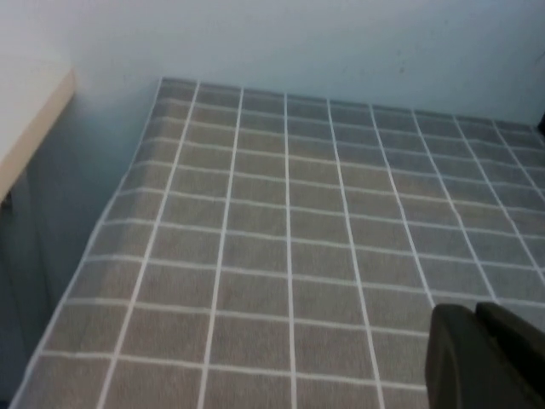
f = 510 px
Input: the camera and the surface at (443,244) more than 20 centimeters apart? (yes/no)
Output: yes
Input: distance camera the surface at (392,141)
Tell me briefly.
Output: About 52.6 centimeters from the camera.
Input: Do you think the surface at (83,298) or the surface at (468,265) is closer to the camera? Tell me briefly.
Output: The surface at (83,298) is closest.
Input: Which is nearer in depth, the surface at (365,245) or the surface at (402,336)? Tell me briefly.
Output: Should be the surface at (402,336).
